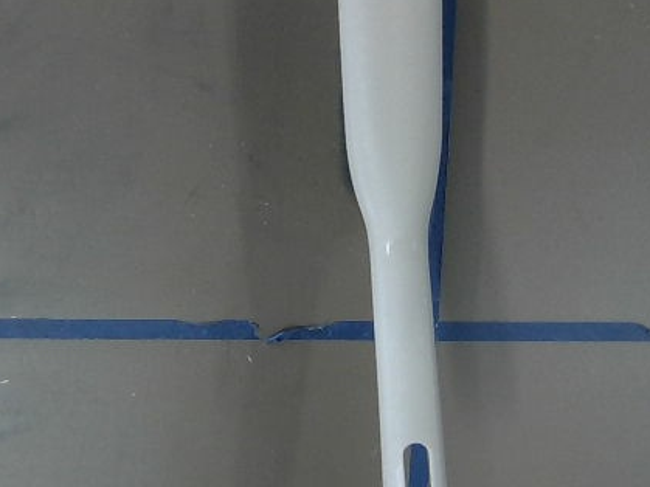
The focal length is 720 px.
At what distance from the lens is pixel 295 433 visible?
35.7cm

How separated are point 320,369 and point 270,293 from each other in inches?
1.81

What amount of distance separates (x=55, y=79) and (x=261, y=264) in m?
0.126

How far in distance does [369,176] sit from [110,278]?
0.137 m

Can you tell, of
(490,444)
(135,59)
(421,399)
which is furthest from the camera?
(490,444)

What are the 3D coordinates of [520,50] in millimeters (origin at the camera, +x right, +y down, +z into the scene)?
(88, -87, 337)

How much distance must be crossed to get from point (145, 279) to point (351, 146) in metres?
0.122

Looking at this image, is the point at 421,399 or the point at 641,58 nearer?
the point at 421,399

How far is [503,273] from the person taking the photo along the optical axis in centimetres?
35.3

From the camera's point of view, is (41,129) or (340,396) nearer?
(41,129)

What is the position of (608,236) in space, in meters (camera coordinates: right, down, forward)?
(0.135, -0.003, 0.355)

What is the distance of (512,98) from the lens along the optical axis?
34.0 centimetres

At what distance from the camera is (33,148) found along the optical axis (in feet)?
1.061

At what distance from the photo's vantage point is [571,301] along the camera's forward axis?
35.9cm

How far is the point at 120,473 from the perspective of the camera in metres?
0.352

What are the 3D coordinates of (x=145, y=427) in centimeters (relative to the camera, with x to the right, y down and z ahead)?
(-9.0, 9.2, 34.9)

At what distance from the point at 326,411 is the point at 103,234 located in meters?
0.140

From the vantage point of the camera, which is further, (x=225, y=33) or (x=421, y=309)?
(x=225, y=33)

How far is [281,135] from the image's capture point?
333 millimetres

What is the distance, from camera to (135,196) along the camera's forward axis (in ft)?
1.086

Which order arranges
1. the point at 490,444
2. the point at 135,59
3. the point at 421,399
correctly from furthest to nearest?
the point at 490,444 → the point at 135,59 → the point at 421,399

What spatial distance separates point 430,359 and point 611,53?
0.553ft

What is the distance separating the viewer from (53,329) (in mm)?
337
